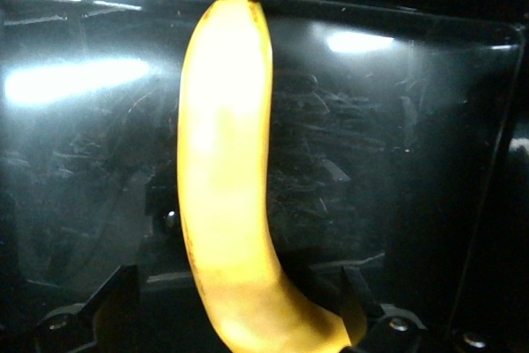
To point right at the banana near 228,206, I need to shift 0in left and 2in up.
